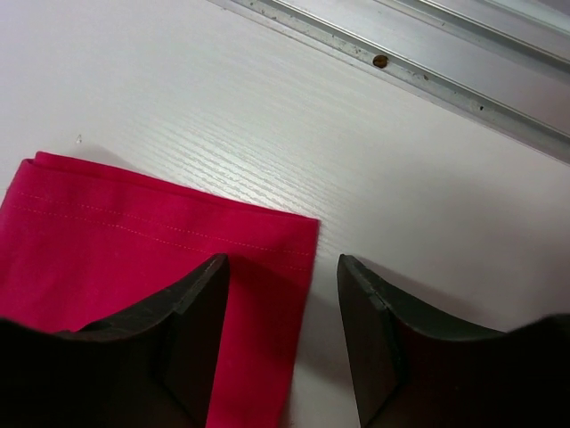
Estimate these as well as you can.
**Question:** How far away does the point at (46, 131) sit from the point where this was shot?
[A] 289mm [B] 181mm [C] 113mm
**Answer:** [B] 181mm

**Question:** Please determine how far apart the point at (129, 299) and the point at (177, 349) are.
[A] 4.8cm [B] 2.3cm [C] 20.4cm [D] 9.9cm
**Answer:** [D] 9.9cm

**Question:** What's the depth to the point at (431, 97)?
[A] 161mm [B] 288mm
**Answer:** [A] 161mm

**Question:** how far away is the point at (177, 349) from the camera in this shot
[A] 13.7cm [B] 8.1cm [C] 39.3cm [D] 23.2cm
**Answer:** [B] 8.1cm

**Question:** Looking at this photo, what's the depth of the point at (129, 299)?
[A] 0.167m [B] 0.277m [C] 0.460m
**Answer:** [A] 0.167m

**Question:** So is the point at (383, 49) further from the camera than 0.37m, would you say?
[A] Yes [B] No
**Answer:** [B] No

